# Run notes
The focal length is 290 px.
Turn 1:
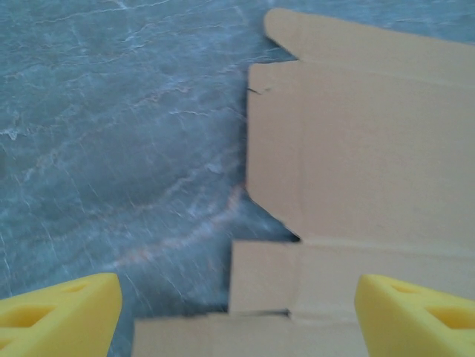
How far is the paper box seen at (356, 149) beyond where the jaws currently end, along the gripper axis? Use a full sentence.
Measured along the approach axis, the fingertips are short of the paper box seen at (356, 149) by 16.3 cm.
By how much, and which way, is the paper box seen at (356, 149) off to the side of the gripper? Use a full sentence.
Measured sideways from the fingers, the position of the paper box seen at (356, 149) is 9.9 cm to the right.
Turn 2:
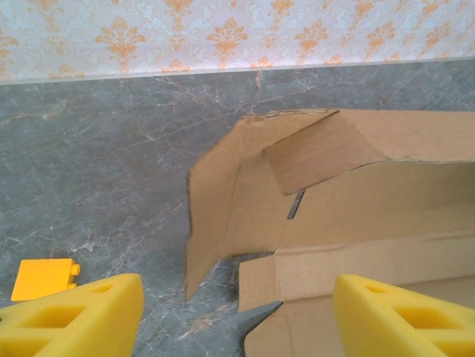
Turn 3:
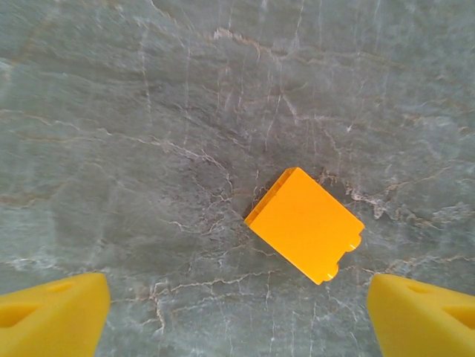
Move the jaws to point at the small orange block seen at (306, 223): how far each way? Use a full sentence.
Centering the claw on the small orange block seen at (306, 223) means moving it 2.7 cm to the right and 0.5 cm up.
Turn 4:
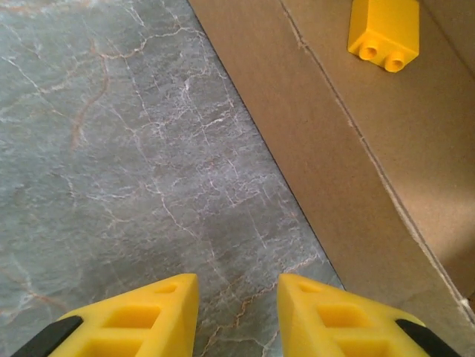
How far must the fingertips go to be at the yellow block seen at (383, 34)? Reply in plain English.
Distance from the fingertips to the yellow block seen at (383, 34): 14.0 cm.
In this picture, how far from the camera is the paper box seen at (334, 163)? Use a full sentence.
The depth at the paper box seen at (334, 163) is 8.9 cm.
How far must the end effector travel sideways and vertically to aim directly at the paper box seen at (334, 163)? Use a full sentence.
Relative to where the gripper currently aims, the paper box seen at (334, 163) lies 2.9 cm to the right and 3.7 cm up.
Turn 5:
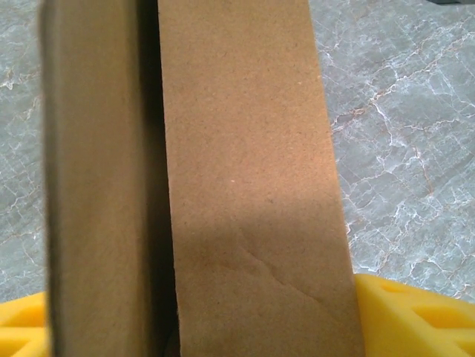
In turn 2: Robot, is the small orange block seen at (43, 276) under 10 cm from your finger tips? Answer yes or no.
No.
